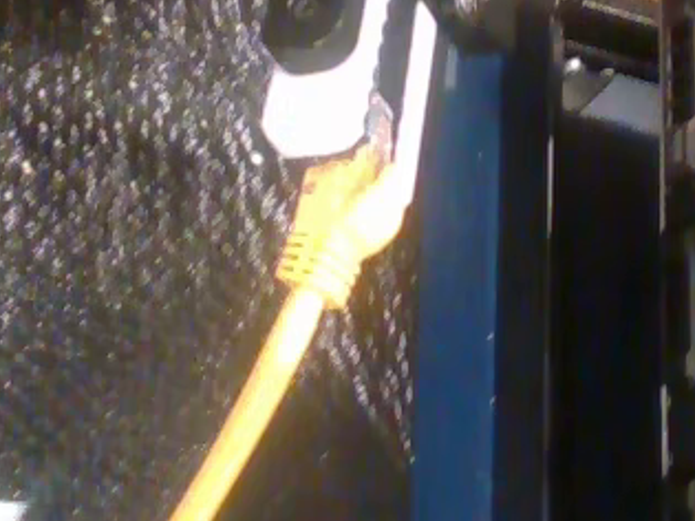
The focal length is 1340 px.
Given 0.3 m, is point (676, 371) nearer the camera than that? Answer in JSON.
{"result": false}
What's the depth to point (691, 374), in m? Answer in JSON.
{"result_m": 0.582}
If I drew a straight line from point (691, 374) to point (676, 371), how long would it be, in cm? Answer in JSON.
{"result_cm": 0.9}
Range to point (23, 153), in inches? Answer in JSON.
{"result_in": 22.0}
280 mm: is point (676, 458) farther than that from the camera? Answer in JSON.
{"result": true}
